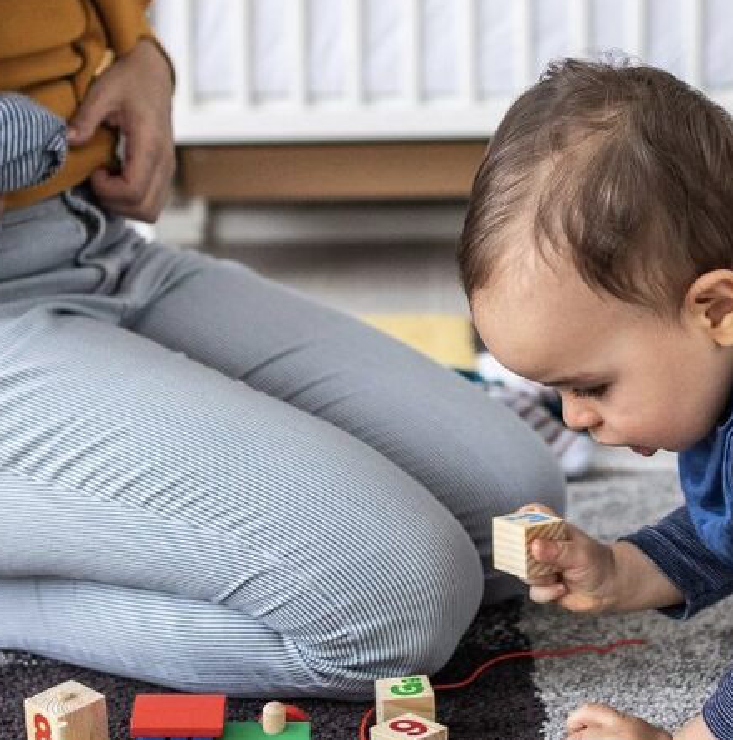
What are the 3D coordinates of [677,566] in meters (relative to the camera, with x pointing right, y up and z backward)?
(0.19, -0.12, -1.01)

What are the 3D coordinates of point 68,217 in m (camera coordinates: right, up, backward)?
(-0.21, 0.11, -1.17)

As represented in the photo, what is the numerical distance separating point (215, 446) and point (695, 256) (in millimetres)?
328

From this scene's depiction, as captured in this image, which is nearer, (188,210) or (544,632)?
(544,632)

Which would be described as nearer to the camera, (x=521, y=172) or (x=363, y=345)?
(x=521, y=172)

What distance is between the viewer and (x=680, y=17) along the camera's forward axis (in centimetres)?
260

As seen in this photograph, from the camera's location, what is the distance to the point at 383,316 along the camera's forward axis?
2.34 metres

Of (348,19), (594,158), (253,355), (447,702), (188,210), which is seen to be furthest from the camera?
(188,210)

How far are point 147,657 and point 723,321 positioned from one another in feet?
1.39

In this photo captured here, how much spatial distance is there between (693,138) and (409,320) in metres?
1.48

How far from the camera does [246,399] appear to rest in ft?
3.44

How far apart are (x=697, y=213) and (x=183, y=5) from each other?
1915 millimetres

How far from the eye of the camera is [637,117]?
31.6 inches

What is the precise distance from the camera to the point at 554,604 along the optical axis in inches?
47.2

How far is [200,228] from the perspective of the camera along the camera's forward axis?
322 centimetres

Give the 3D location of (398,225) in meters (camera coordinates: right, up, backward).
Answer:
(0.06, 0.28, -3.26)

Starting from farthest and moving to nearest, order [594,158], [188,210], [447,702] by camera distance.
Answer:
1. [188,210]
2. [447,702]
3. [594,158]

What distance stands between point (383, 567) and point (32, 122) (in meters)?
0.35

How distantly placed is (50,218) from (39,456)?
0.68ft

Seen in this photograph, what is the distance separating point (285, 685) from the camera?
40.3 inches

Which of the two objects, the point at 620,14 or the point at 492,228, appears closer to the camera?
the point at 492,228

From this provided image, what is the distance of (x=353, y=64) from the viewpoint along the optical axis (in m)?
2.61

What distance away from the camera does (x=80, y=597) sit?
1065 mm
